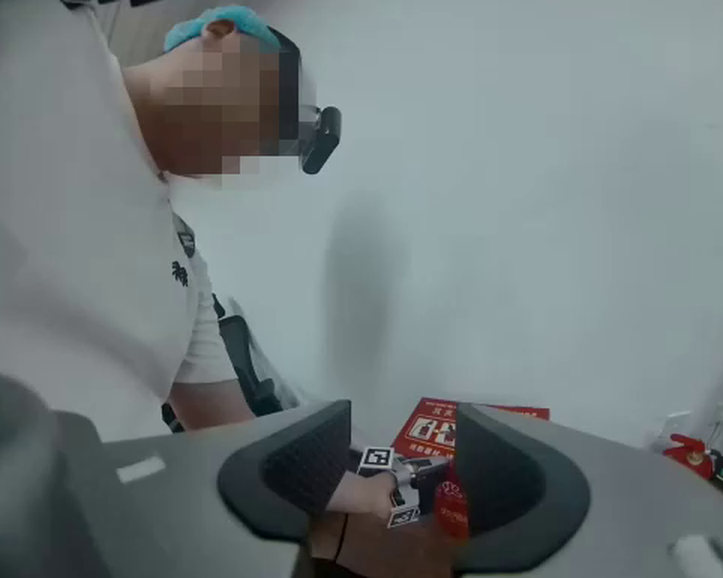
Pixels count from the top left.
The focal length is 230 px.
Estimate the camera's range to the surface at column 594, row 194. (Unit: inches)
approx. 12.7 inches
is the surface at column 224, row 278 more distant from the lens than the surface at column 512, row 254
yes
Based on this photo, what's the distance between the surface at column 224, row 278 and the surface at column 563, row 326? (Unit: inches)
approx. 57.4 inches
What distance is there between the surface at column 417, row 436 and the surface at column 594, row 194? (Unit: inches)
approx. 30.1 inches
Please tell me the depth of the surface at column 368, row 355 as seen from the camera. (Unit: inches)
approx. 29.8 inches
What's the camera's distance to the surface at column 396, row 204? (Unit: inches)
approx. 23.6 inches
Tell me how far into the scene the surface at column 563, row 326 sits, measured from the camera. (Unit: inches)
approx. 16.3 inches
